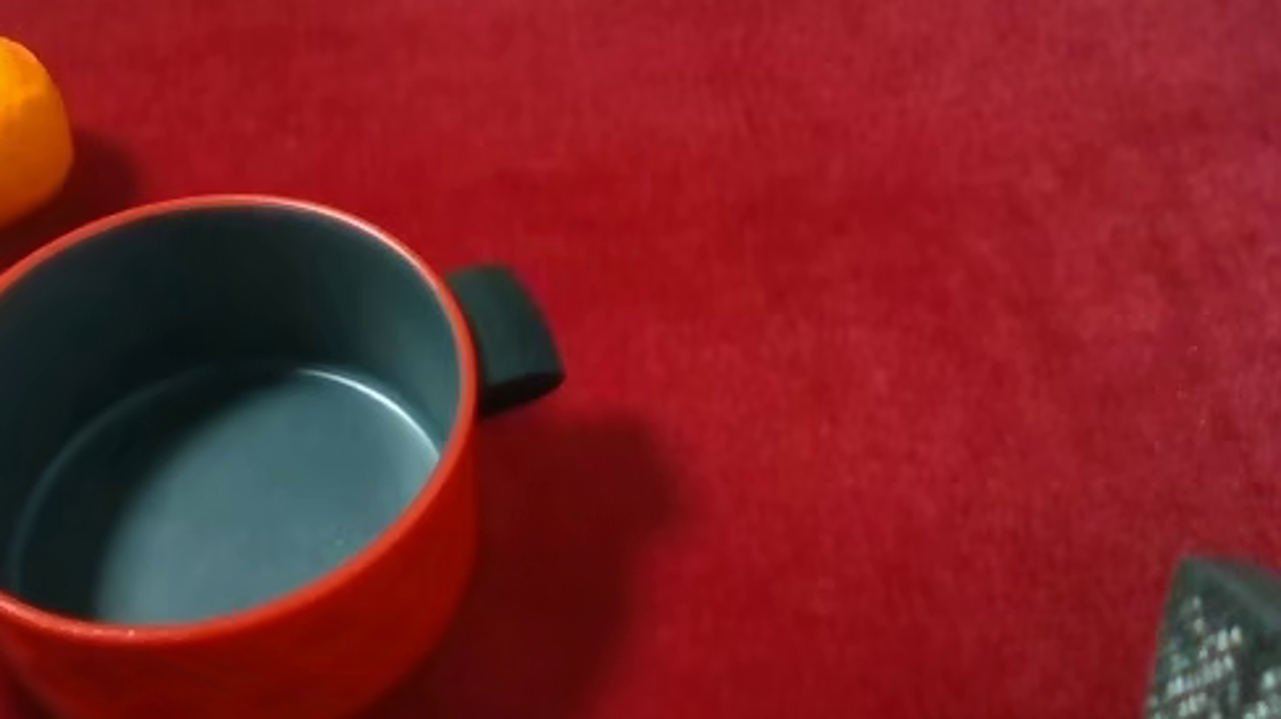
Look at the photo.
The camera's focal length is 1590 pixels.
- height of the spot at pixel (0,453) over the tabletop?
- about 2.9 centimetres
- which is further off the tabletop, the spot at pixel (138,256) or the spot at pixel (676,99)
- the spot at pixel (138,256)
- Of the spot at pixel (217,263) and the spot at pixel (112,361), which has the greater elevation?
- the spot at pixel (217,263)
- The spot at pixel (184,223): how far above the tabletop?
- about 6.2 centimetres
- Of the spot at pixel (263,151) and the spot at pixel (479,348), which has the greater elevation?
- the spot at pixel (479,348)
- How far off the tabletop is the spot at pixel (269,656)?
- about 5.2 centimetres
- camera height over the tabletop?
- about 38.0 centimetres
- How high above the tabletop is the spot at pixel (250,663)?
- about 5.2 centimetres
